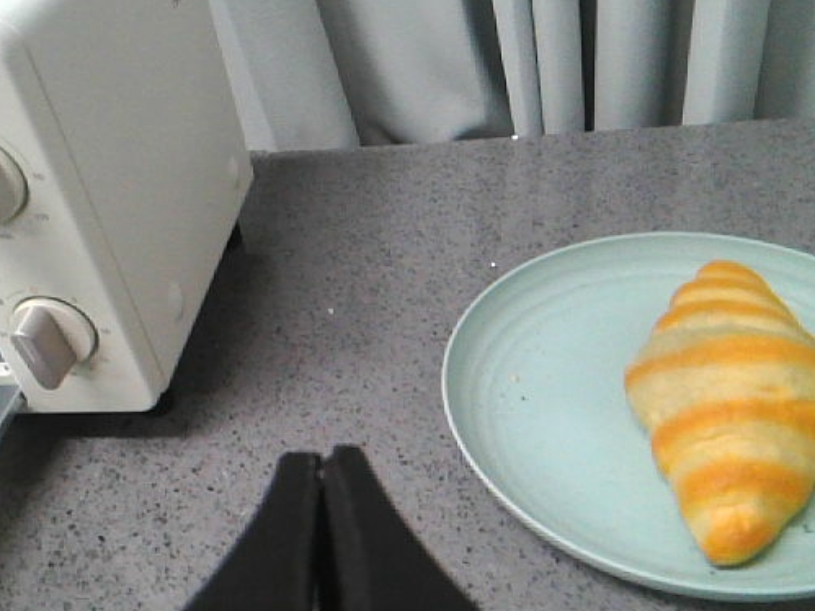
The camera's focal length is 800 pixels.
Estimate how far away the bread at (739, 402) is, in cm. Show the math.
Actual size ≈ 7.8 cm
Edge pixels: (661, 475), (812, 335)
Size in the image = √((812 − 661)² + (475 − 335)²) = 206 px
Depth = focal length × actual size / size in the image = 800 × 7.8 / 206 = 30.3 cm
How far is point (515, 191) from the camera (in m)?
0.507
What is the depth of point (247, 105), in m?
0.595
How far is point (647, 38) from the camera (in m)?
0.512
